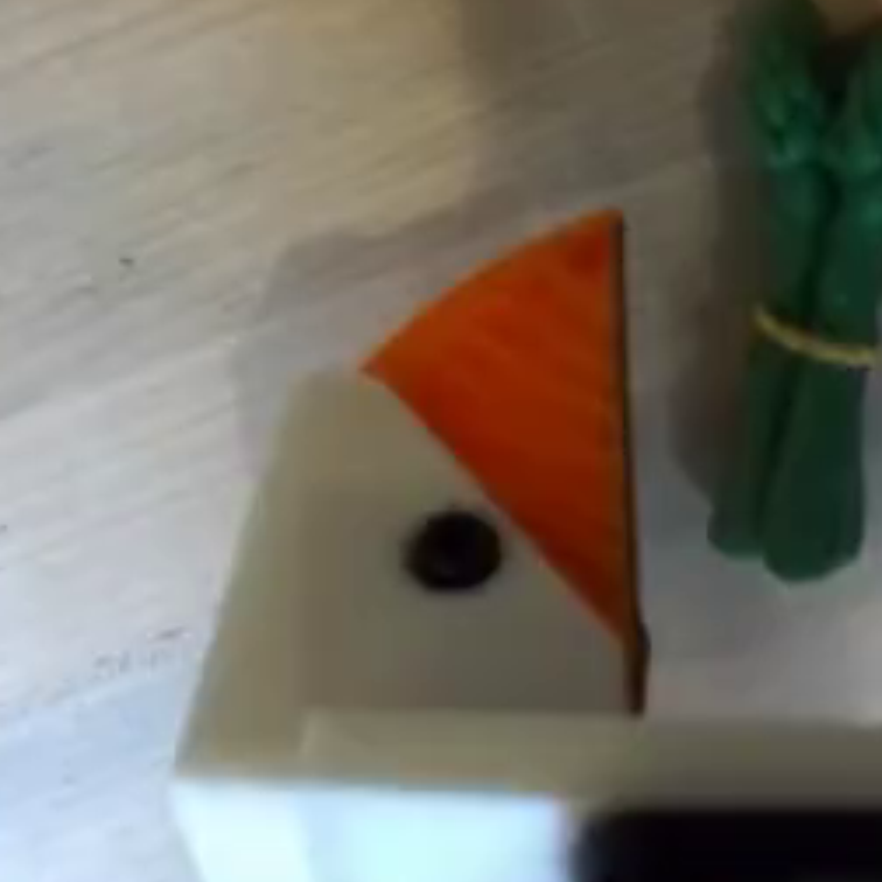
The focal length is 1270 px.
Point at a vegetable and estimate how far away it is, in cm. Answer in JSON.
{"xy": [824, 288], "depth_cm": 21.4}
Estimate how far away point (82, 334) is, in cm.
20.7
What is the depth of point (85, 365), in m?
0.208
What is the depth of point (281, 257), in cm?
21.2
